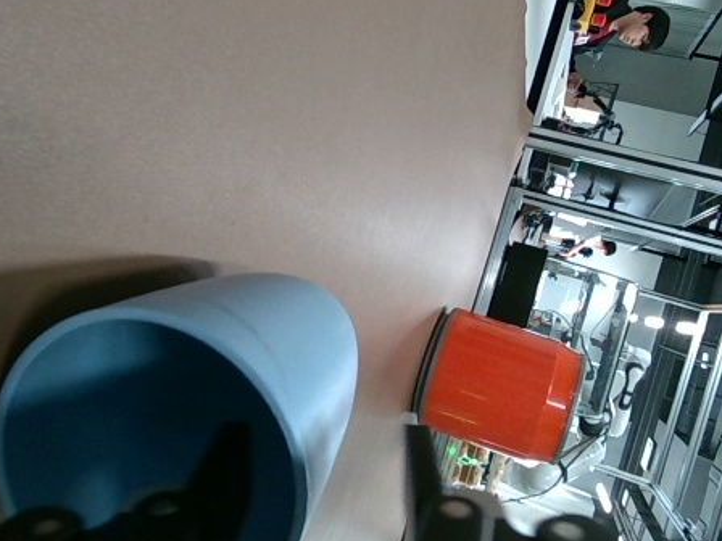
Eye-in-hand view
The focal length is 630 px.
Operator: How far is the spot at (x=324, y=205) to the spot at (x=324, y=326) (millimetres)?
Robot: 141 mm
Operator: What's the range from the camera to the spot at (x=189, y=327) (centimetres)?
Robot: 14.0 cm
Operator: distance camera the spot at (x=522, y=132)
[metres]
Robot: 1.344 m
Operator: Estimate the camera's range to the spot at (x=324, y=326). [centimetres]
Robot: 19.9 cm
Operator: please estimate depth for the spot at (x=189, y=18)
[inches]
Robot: 7.0 in
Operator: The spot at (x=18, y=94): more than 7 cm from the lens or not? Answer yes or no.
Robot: yes
